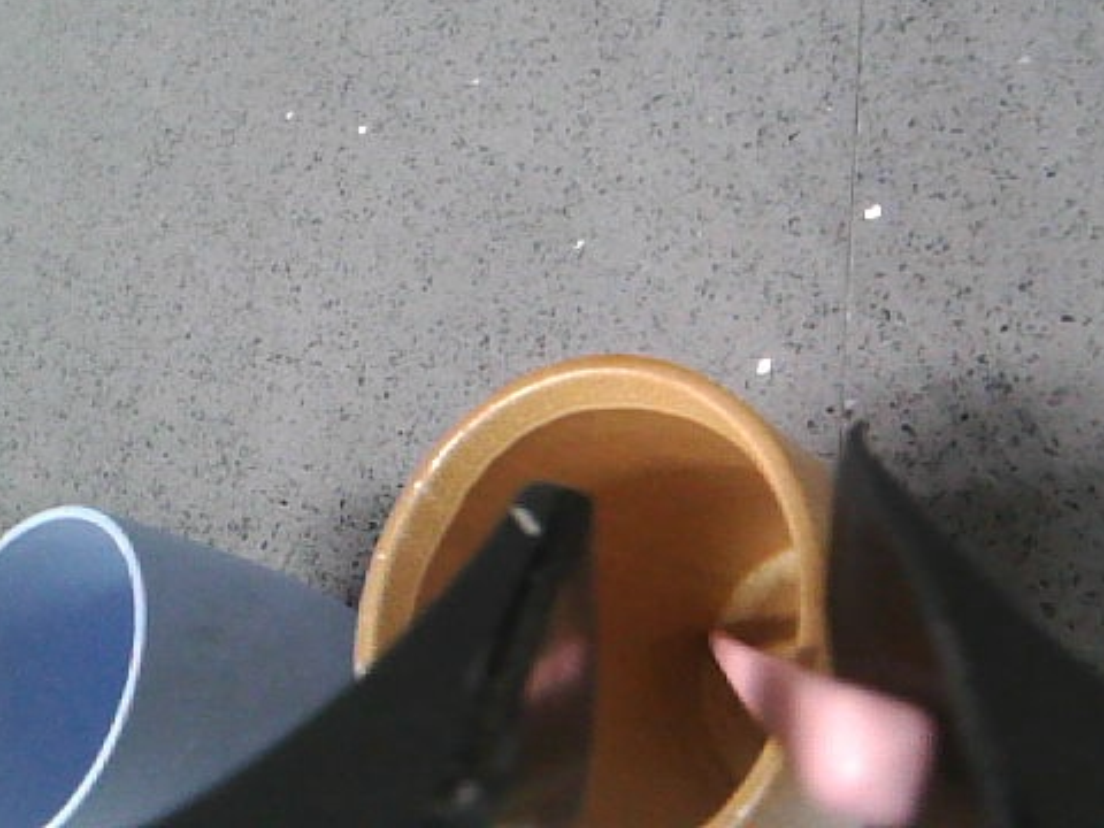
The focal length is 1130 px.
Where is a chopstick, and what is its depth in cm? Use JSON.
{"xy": [817, 714], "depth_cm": 10.5}
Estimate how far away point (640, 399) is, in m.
0.191
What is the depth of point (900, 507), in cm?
10.3
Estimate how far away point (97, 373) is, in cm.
46.4
